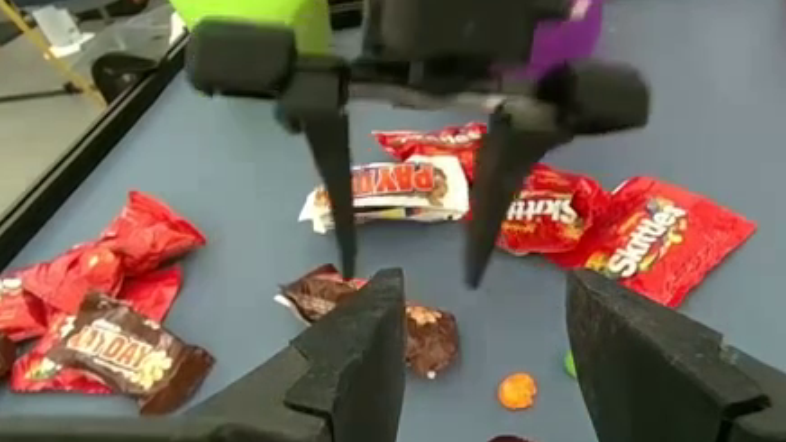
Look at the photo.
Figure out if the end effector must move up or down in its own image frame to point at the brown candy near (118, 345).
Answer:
Down
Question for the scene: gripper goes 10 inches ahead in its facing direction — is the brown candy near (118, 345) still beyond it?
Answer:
No
